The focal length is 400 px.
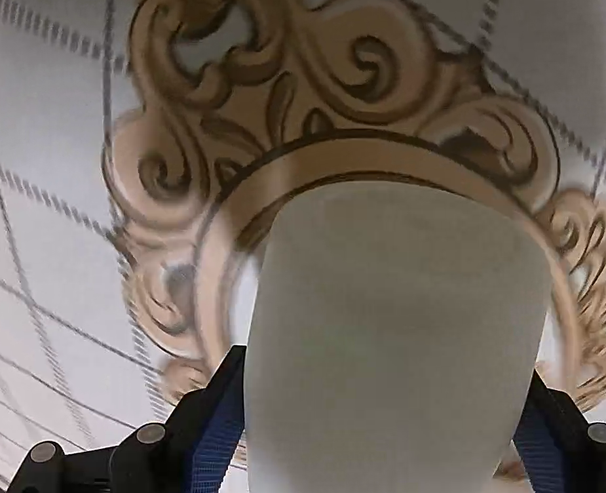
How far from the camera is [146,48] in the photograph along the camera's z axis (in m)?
0.09

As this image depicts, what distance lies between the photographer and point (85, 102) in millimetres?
94

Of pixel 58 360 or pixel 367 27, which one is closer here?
pixel 367 27

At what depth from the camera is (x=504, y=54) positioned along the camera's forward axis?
0.263 feet

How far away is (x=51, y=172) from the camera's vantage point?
0.344 feet

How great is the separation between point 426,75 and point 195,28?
5.7 cm

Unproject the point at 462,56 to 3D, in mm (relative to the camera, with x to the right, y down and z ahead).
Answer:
(37, -46, 83)

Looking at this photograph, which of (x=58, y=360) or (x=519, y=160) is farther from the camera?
(x=58, y=360)

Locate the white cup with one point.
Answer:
(390,377)

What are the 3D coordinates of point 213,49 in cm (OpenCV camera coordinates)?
(-2.3, -4.7, 8.7)

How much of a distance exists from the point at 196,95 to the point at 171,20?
0.02 meters

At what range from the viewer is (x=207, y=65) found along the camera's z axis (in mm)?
89

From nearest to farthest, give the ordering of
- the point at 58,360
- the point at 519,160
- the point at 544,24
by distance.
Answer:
1. the point at 544,24
2. the point at 519,160
3. the point at 58,360

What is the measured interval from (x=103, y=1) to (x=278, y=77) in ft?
0.17

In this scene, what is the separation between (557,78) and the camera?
8.0 centimetres

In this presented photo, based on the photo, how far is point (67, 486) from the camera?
0.06m

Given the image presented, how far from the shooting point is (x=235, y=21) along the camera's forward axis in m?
0.08

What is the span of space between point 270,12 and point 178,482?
0.10 meters
